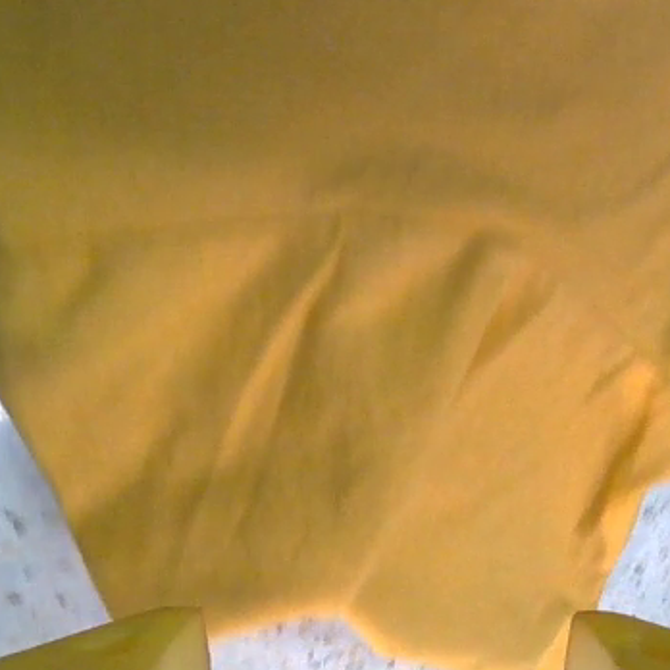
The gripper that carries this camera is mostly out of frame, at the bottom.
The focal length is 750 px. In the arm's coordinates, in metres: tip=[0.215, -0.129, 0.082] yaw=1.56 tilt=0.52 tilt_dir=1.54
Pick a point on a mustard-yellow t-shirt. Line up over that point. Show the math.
Mustard-yellow t-shirt: at (395, 239)
Where the gripper would land: (214, 408)
Offset right in the image ≈ 0.042 m
Offset up in the image ≈ 0.026 m
Image right, in the arm's axes = (cos(yaw), sin(yaw)) = (cos(1.56), sin(1.56)) = (0.011, 1.000)
Image up, in the arm's axes = (-sin(yaw), cos(yaw)) = (-1.000, 0.011)
Move = offset right · image right + offset up · image up = 0.042 · (0.011, 1.000) + 0.026 · (-1.000, 0.011) = (-0.026, 0.042) m
Target = tip + move = (0.215, -0.129) + (-0.026, 0.042) = (0.189, -0.087) m
Distance to move = √((-0.026)² + 0.042²) = 0.049 m
Lined up before moving (within 0.02 m)? 0.049 ≥ 0.02, so no
